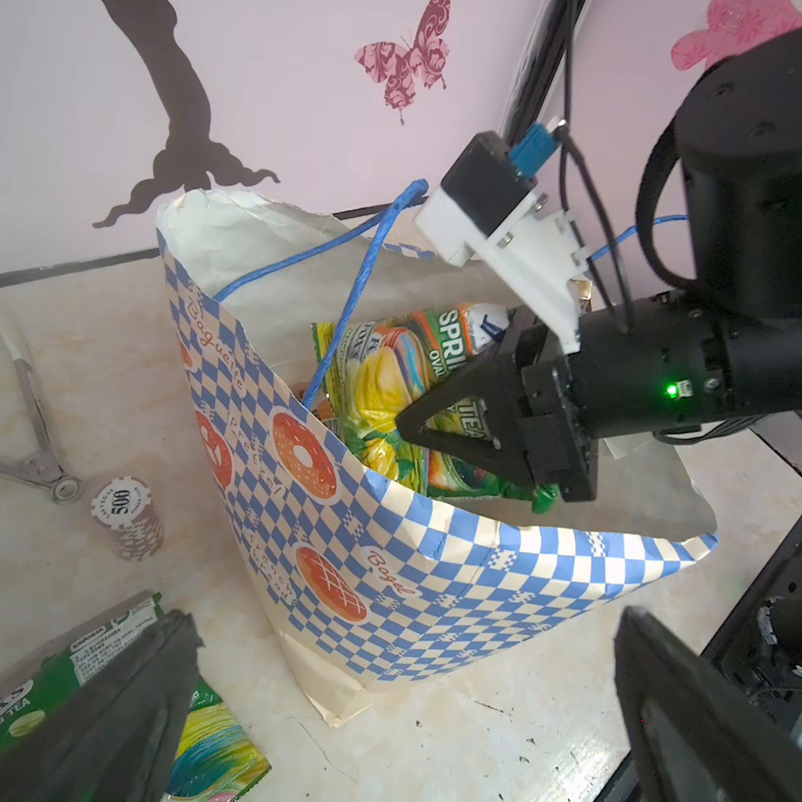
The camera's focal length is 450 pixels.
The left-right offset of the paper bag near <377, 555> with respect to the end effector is 7 mm left.
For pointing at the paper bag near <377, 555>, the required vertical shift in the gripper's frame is down.
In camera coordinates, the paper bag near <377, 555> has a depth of 173 mm.
